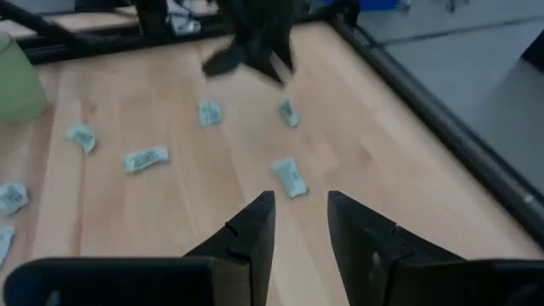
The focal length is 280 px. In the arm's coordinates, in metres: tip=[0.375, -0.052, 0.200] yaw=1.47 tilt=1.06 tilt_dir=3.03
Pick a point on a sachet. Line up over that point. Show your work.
Sachet: at (289, 178)
Where the gripper would land: below the picture
Error right in the picture ≈ 0.012 m
Error up in the picture ≈ 0.150 m
Picture right, in the arm's axes = (cos(yaw), sin(yaw)) = (cos(1.47), sin(1.47)) = (0.101, 0.995)
Picture up, in the arm's axes = (-sin(yaw), cos(yaw)) = (-0.995, 0.101)
Move = error right × picture right + error up × picture up = 0.012 × (0.101, 0.995) + 0.150 × (-0.995, 0.101) = (-0.148, 0.027) m
Goal = tip + move = (0.375, -0.052) + (-0.148, 0.027) = (0.227, -0.025) m
Length of the move = √((-0.148)² + 0.027²) = 0.150 m
Lined up before moving (within 0.02 m)? 0.150 ≥ 0.02, so no
